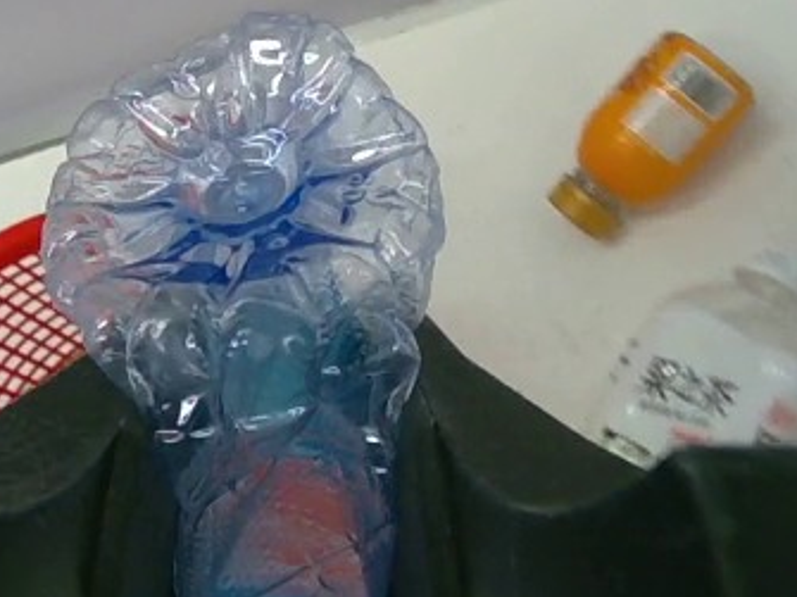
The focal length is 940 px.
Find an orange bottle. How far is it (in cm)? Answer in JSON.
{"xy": [681, 101], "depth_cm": 49.8}
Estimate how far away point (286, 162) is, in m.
0.116
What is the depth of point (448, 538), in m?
0.069
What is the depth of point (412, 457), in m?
0.089
